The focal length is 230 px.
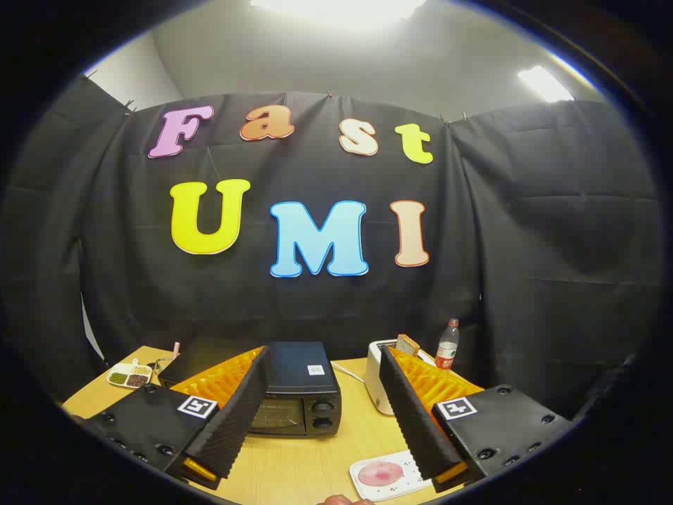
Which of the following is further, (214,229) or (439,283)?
(439,283)

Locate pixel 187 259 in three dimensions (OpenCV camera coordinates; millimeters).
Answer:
(-555, 23, 730)

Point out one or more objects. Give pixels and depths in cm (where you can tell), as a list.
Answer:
- plastic bottle [447, 344]: 58.4 cm
- white toaster [377, 385]
- wooden counter [327, 456]
- black toaster oven [297, 398]: 30.2 cm

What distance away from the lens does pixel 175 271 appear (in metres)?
0.71

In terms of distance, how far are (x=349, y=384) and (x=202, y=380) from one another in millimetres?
634

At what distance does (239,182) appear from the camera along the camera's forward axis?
801 mm

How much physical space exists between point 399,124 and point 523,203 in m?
0.75

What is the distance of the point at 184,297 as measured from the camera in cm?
71.2

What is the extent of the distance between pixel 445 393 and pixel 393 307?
86.0 cm

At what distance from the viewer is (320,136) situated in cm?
89.0

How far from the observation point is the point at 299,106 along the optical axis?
34.72 inches

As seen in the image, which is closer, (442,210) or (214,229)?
(214,229)

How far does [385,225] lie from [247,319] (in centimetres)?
68.0

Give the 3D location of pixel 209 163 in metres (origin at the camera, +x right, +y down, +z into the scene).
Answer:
(-0.516, -0.429, 0.777)

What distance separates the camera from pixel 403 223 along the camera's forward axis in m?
0.93

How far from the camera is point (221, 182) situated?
784 mm

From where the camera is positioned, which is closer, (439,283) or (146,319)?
(146,319)

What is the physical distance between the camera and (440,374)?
96mm
